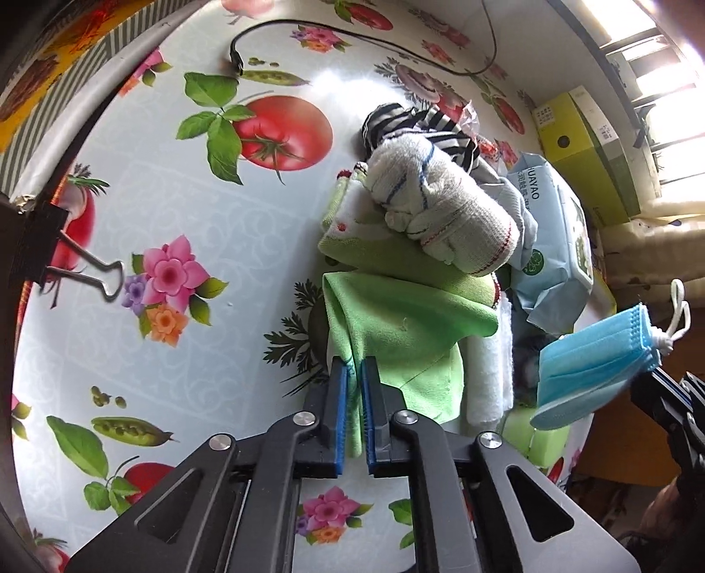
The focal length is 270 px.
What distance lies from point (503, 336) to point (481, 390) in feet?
0.145

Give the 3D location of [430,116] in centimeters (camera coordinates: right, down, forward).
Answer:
(5.4, -12.2, 14.9)

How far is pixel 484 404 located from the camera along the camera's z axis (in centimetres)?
17.2

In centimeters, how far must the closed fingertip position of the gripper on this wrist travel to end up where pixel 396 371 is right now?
2.3

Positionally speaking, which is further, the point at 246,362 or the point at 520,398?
the point at 520,398

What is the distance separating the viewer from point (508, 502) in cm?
4.0

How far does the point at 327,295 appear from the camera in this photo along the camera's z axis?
0.126m

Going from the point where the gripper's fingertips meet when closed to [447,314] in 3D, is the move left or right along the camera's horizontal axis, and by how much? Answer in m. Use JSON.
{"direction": "right", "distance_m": 0.049}

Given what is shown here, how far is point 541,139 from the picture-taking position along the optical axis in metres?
0.323

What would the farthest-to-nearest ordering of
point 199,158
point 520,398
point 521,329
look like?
point 521,329 > point 520,398 > point 199,158

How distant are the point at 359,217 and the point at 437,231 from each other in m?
0.036

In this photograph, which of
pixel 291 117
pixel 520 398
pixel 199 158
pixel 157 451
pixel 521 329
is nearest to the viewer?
pixel 157 451

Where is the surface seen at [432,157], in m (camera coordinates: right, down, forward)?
(0.035, -0.059, 0.101)

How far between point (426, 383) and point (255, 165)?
15.9 cm

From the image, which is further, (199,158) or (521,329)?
(521,329)

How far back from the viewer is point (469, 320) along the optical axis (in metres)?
0.131

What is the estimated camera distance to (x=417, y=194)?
10.4cm

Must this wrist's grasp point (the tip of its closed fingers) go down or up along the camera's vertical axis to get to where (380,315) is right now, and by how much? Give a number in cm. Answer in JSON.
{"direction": "up", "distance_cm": 2.5}

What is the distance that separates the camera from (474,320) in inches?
5.15

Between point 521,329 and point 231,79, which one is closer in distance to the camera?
point 231,79

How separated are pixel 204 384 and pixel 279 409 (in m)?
0.044

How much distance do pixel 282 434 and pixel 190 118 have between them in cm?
18.7

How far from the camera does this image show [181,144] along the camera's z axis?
12.4 centimetres

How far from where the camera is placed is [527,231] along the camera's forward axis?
0.569ft

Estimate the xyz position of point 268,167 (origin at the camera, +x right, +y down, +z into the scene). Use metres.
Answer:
(-0.050, -0.078, 0.146)

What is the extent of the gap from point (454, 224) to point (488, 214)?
0.018 meters

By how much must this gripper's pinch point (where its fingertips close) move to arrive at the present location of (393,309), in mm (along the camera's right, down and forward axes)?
(21, -28, -1)
